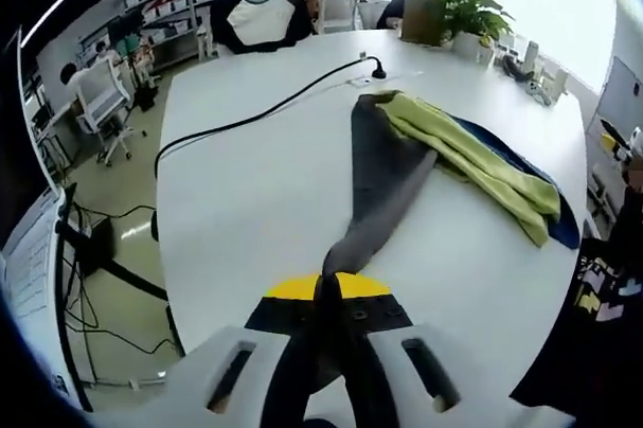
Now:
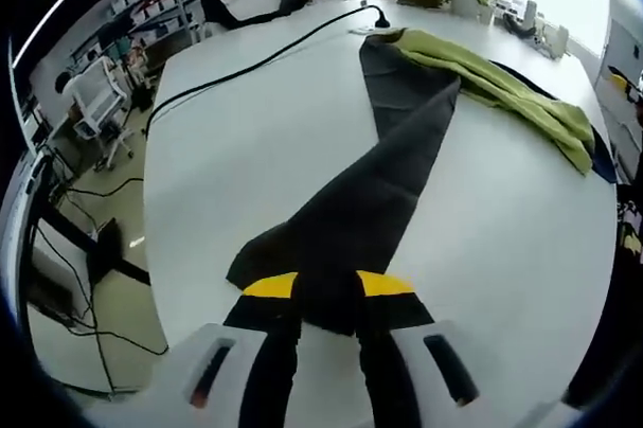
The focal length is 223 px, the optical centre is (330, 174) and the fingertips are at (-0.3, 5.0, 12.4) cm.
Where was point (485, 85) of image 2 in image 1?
[458, 162]
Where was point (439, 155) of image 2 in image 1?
[404, 234]
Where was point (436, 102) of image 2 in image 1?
[411, 179]
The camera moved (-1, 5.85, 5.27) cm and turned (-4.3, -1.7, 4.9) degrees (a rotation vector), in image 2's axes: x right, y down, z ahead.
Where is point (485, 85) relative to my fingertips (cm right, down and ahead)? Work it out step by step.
Same point in image 1: (458, 162)
Lens distortion: too large to triangulate
Estimated depth ≈ 21.1 cm
Right of the camera ≈ 19.3 cm
Down from the camera ≈ -11.1 cm
Offset = (right, down, depth) − fingertips = (19.3, -11.1, 21.1) − (-0.3, 5.0, 12.4) = (19.6, -16.1, 8.7) cm
Would the fingertips close on that exact spot? no
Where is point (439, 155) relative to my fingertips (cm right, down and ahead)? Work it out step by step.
Same point in image 1: (404, 234)
Lens distortion: too large to triangulate
Estimated depth ≈ 17.7 cm
Right of the camera ≈ 9.5 cm
Down from the camera ≈ -1.7 cm
Offset = (right, down, depth) − fingertips = (9.5, -1.7, 17.7) − (-0.3, 5.0, 12.4) = (9.8, -6.7, 5.3) cm
Would the fingertips close on that exact spot? no
